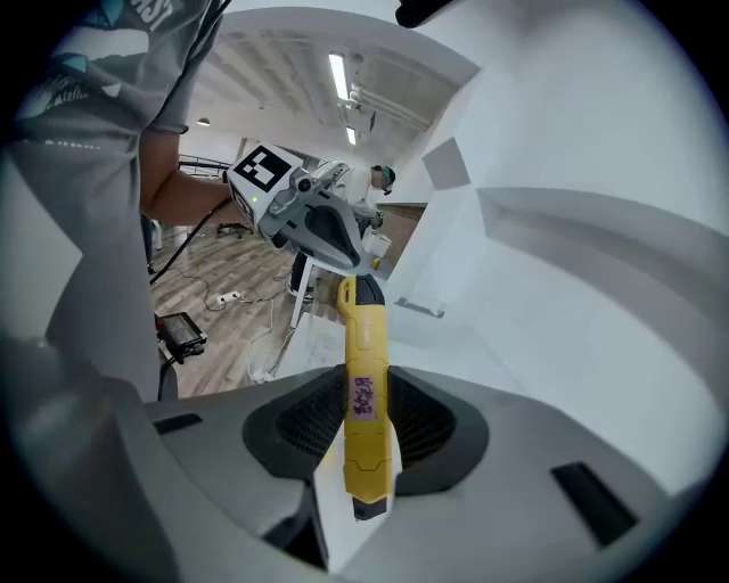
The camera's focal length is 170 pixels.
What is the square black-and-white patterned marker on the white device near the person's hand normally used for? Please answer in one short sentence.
It is normally used to let a camera identify and track the position of the device.
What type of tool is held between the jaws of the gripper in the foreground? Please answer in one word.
Knife
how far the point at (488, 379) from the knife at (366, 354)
That's roughly 56.9 cm.
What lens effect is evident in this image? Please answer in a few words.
Fisheye distortion with dark corners
